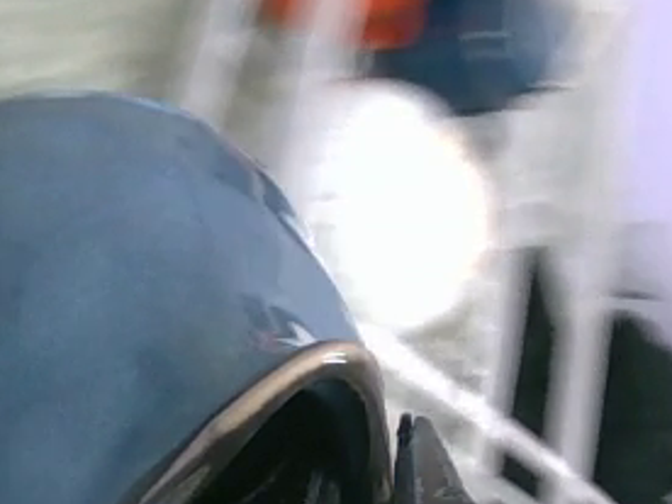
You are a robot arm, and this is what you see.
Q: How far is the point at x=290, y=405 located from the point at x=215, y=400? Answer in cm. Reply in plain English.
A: The real-world distance between the point at x=290, y=405 and the point at x=215, y=400 is approximately 1.3 cm.
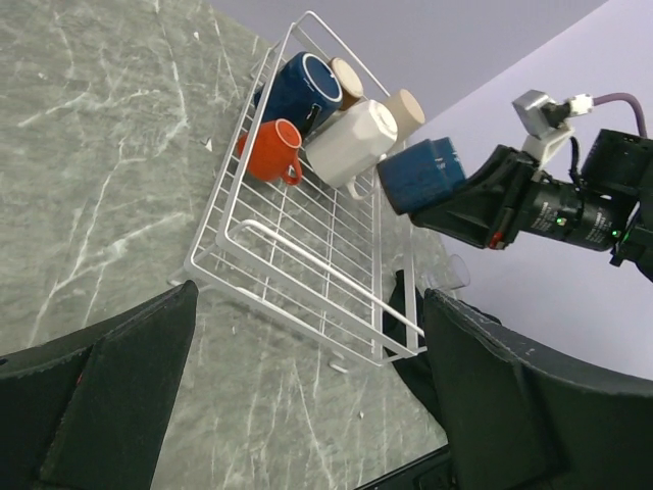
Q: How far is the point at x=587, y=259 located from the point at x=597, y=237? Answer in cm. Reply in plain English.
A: The real-world distance between the point at x=587, y=259 and the point at x=597, y=237 is approximately 40.3 cm.
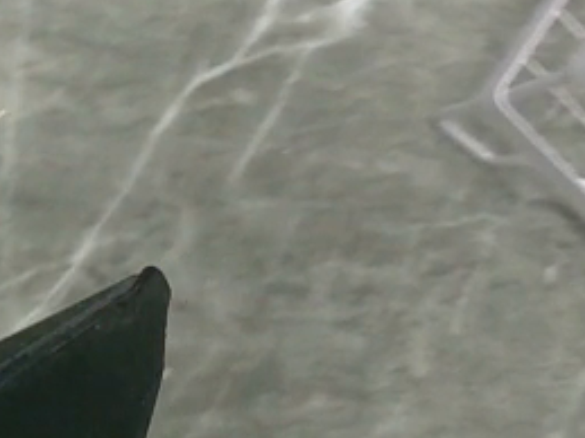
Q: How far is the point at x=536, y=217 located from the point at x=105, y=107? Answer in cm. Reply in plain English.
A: The real-world distance between the point at x=536, y=217 and the point at x=105, y=107 is approximately 17.7 cm.
